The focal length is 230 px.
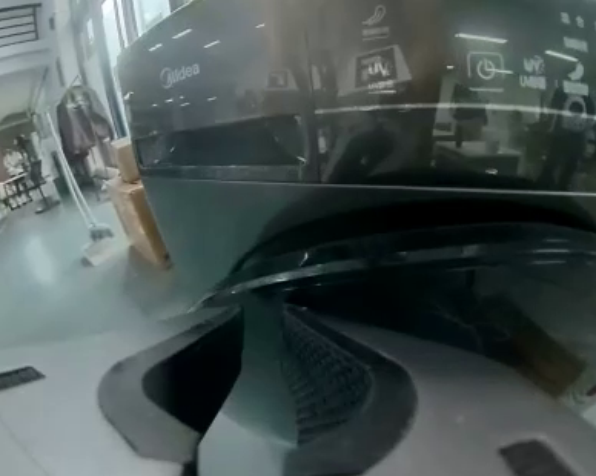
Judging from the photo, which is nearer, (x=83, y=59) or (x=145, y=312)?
(x=145, y=312)

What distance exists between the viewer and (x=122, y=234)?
1.47m

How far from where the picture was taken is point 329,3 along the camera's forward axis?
0.263 ft

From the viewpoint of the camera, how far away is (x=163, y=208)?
0.23 metres

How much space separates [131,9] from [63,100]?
1443 mm

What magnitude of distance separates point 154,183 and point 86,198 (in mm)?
3251

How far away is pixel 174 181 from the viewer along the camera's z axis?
0.19m

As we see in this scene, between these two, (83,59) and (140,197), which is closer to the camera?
(140,197)

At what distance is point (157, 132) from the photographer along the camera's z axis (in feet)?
0.56

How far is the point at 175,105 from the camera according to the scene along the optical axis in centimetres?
14.5

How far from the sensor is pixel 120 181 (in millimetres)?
1053

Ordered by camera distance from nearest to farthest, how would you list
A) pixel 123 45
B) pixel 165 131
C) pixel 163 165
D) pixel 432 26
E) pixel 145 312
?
pixel 432 26, pixel 165 131, pixel 163 165, pixel 145 312, pixel 123 45

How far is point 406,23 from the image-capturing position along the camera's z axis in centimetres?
7.5

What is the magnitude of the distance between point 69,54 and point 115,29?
1464mm

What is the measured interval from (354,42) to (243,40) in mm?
66

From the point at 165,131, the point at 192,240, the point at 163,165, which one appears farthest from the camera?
the point at 192,240

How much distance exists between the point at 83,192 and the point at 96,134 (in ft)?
3.22

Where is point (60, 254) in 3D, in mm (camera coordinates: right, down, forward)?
(-1810, 225, 1287)

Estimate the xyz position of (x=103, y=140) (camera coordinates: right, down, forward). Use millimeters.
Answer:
(-2419, -1132, 2117)

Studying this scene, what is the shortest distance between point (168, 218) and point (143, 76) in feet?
0.49

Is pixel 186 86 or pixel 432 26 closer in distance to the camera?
pixel 432 26

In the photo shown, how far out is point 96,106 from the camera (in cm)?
184.7

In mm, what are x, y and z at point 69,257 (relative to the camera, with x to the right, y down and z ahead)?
(-1634, 227, 1248)
